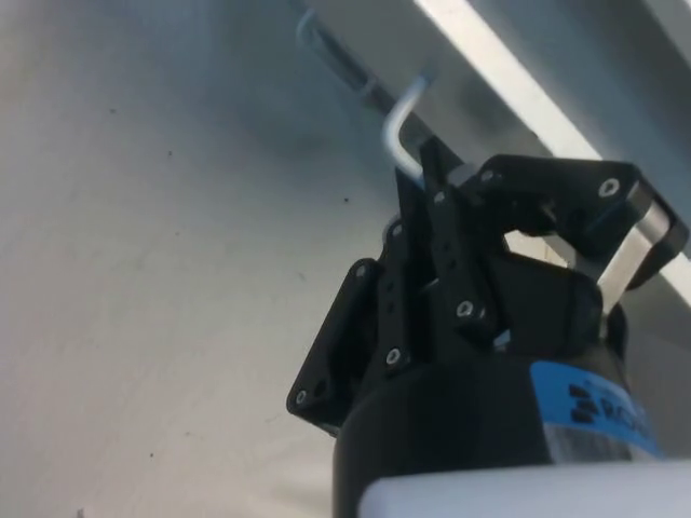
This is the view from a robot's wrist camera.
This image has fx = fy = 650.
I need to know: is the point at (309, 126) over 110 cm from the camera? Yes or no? no
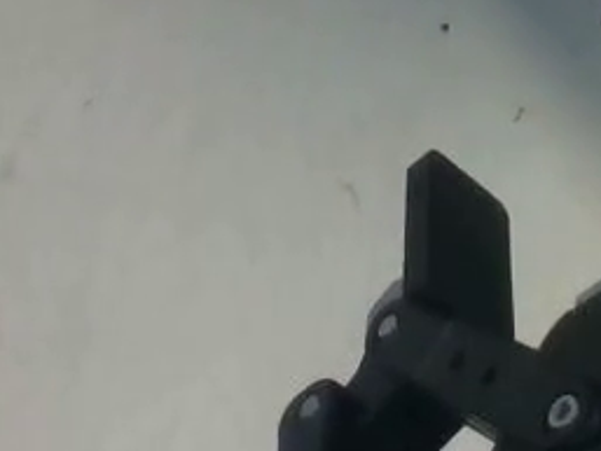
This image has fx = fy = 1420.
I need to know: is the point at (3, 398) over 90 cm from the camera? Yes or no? no
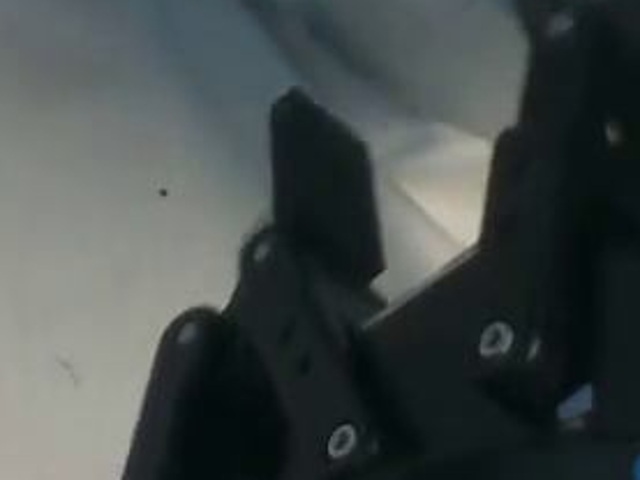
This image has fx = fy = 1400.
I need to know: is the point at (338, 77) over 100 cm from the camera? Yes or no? no
